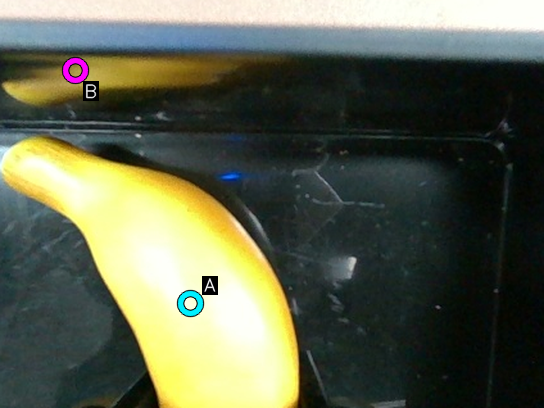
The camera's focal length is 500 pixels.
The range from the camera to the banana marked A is 11.9 cm.
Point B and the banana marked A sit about 6.2 cm from each other.
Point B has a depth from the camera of 7.7 cm.
